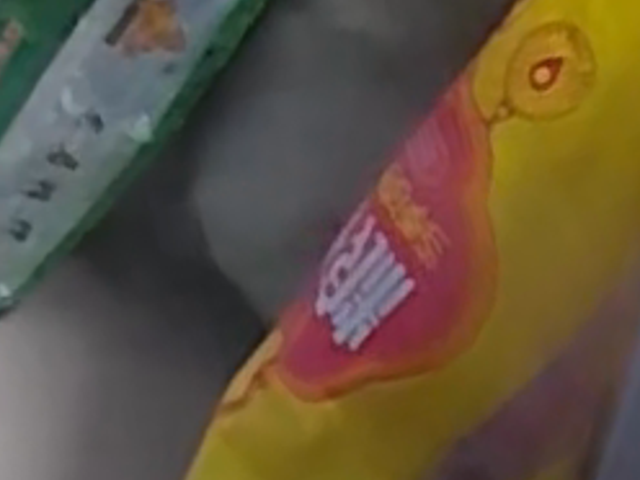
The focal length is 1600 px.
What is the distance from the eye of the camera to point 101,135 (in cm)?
130.4

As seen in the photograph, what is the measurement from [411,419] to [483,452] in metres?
0.049

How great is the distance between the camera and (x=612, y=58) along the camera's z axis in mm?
930

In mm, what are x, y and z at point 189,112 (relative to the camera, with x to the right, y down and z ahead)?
(-105, -103, 1288)

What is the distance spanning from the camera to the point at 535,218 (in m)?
0.960

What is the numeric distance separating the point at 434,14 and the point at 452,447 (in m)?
0.352

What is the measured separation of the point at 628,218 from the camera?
95.1cm

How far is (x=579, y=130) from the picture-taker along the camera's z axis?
0.943m

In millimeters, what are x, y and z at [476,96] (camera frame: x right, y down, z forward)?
(92, -85, 969)

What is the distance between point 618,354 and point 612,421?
43 mm

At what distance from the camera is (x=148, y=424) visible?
1.212m

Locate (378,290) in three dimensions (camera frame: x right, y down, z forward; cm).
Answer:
(3.5, 3.1, 100.1)

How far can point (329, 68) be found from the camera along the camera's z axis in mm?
1241

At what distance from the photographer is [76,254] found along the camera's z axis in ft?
4.573

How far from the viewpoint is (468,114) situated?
3.192ft
